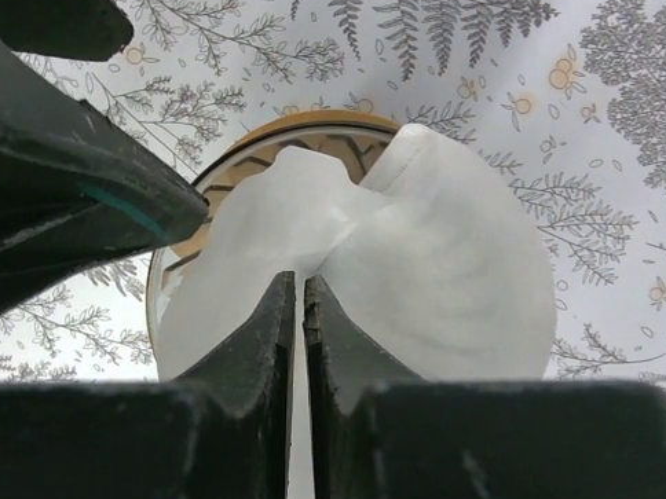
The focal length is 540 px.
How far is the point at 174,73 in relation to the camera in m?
0.298

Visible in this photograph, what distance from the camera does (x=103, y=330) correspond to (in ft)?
1.078

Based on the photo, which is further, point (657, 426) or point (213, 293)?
point (213, 293)

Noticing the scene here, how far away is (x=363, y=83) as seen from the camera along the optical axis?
0.986 ft

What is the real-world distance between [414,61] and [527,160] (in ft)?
0.280

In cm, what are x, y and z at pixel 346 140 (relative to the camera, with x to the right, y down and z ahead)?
(0.4, -3.0, 15.0)

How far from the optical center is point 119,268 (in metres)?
0.321

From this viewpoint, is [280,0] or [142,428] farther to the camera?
[280,0]

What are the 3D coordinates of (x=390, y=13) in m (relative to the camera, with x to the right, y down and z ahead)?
(0.031, -0.131, 0.293)

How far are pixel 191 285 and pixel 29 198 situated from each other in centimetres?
7.3

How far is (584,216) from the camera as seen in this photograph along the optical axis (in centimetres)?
31.7

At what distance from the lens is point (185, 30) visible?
294 mm

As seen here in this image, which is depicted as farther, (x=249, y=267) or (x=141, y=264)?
(x=141, y=264)

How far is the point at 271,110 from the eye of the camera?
303mm

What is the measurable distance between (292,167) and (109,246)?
0.057 meters

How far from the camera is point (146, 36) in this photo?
294 mm

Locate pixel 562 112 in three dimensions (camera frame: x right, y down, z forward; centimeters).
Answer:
(12.8, -7.7, 30.5)

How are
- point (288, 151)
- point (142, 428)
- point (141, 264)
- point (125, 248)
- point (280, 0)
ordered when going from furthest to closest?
point (141, 264), point (280, 0), point (288, 151), point (125, 248), point (142, 428)

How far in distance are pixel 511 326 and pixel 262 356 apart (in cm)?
8.8

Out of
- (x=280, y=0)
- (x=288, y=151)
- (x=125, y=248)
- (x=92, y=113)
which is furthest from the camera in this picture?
(x=280, y=0)

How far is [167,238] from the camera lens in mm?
117
